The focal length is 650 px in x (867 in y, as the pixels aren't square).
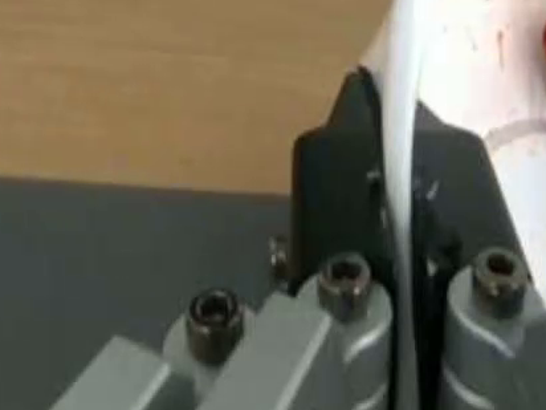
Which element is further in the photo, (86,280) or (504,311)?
(86,280)

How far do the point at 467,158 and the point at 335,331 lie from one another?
4.7cm

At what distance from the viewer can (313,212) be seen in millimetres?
112

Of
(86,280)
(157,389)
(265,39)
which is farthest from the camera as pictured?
(265,39)

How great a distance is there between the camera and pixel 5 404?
1.428 feet

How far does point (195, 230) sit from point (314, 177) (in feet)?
1.398

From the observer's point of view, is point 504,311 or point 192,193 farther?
point 192,193

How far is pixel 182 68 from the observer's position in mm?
600

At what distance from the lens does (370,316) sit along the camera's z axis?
9.8 centimetres

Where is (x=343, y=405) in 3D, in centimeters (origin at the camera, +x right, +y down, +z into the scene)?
(1.0, 2.1, 9.4)

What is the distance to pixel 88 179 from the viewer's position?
518 mm

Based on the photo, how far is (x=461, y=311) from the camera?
0.095m

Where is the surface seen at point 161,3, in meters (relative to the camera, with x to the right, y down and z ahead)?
(-0.108, -0.148, 0.620)

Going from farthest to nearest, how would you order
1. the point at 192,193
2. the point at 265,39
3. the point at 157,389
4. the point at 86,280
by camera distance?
the point at 265,39 > the point at 192,193 > the point at 86,280 > the point at 157,389

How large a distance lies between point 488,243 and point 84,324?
1.344ft

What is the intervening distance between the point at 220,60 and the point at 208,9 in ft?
0.155

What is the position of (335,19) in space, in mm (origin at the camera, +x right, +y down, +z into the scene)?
(72, -161, 720)

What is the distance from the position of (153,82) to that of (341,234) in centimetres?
49.4

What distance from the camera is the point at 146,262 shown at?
512mm

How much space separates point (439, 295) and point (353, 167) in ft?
0.082

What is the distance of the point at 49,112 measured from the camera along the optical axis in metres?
0.527

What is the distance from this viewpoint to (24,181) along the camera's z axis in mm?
496

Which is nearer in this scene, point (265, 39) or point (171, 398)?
point (171, 398)
